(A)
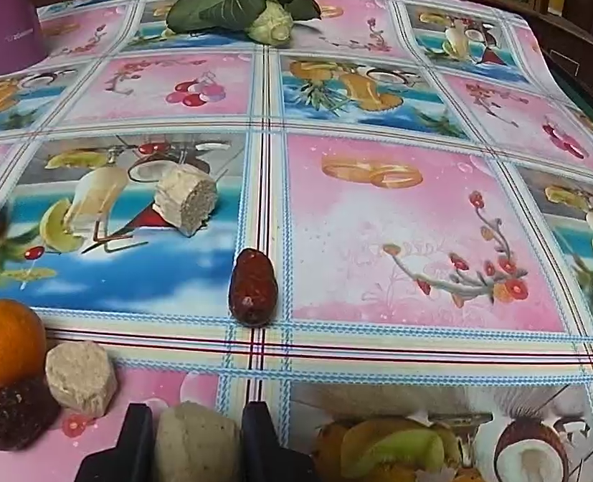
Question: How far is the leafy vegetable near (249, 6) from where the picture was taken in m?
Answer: 0.36

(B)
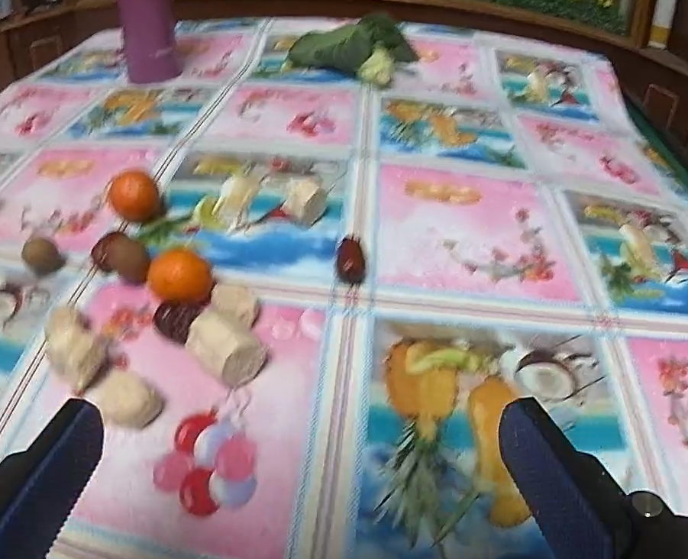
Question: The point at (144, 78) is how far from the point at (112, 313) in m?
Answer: 0.36

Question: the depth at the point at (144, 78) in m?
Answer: 0.46

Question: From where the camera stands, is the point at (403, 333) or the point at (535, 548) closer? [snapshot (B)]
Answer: point at (535, 548)

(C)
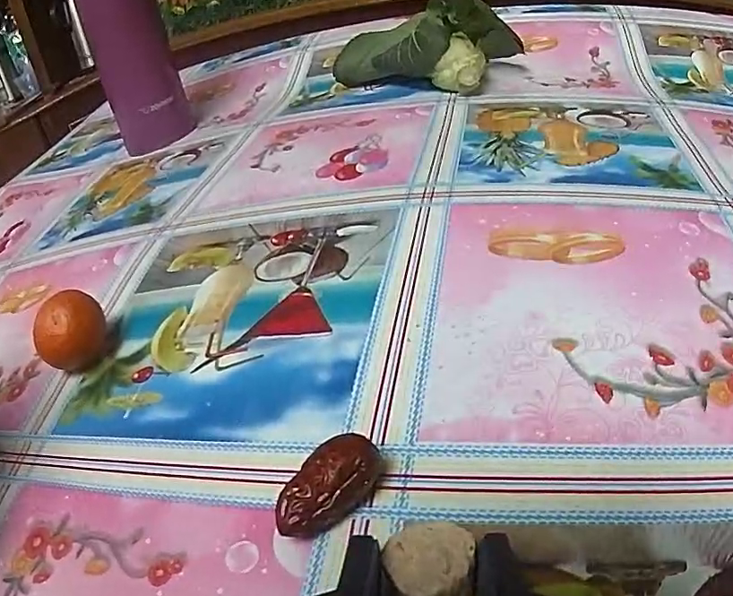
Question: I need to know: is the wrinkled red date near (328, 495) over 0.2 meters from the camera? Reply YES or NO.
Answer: NO.

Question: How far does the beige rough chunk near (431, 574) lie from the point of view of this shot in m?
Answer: 0.11

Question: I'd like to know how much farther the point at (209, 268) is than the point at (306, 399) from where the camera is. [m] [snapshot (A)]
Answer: 0.04

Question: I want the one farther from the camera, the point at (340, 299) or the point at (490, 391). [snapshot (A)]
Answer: point at (340, 299)

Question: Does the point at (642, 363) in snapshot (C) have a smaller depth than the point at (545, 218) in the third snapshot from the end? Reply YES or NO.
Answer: YES.

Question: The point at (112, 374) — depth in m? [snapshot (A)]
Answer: 0.12

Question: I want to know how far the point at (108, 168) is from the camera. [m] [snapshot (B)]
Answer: 0.32

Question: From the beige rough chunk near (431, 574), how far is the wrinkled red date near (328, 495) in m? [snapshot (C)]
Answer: 0.03

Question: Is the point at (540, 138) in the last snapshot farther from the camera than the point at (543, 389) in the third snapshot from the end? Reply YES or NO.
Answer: YES.

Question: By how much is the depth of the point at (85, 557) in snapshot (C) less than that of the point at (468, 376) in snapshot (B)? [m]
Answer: 0.07

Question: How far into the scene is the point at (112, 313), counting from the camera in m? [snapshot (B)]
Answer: 0.22

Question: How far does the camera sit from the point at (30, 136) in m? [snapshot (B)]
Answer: 0.37

